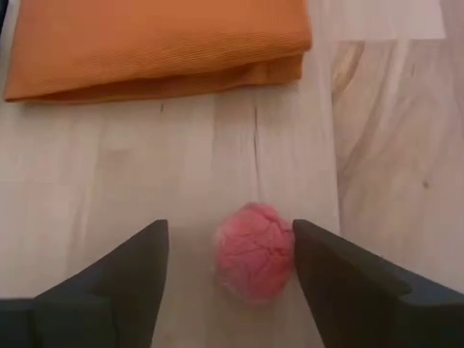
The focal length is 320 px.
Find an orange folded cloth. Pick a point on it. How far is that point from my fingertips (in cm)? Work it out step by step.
Where the fingertips would meet: at (235, 230), depth ≈ 10.9 cm
Orange folded cloth: at (156, 43), depth ≈ 10.5 cm
Forward = object depth - fingertip depth = 10.5 - 10.9 = -0.4 cm
Right of the fingertips ≈ -2.7 cm
Down from the fingertips ≈ -6.3 cm
Total distance = √(forward² + right² + down²) = √((-0.4)² + (-2.7)² + (-6.3)²) = 6.9 cm
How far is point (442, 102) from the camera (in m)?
0.11
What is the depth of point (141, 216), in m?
0.11
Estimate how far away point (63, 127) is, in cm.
11.9
